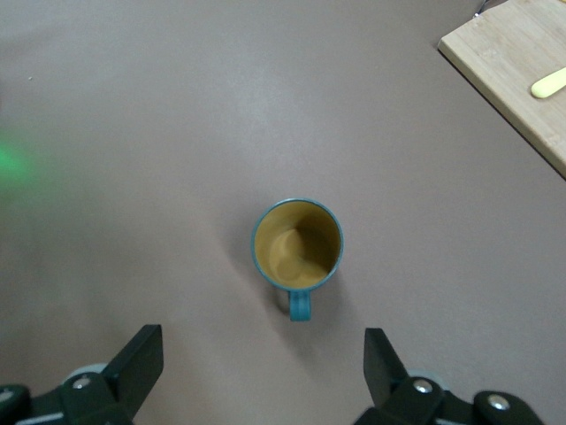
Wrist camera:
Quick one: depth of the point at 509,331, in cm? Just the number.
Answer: 35.6
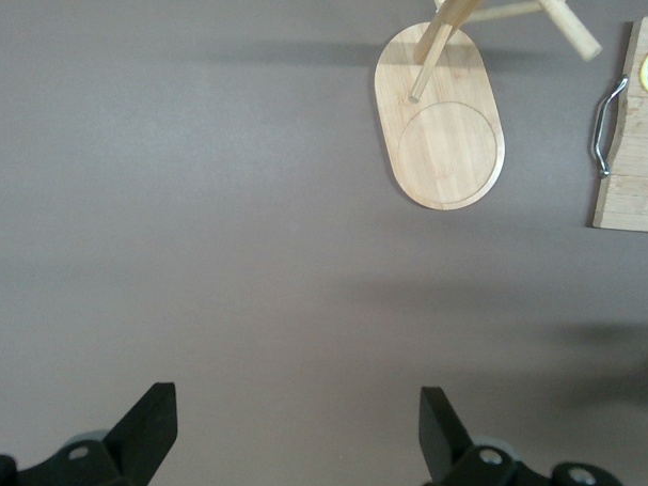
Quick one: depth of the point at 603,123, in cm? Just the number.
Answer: 49.9
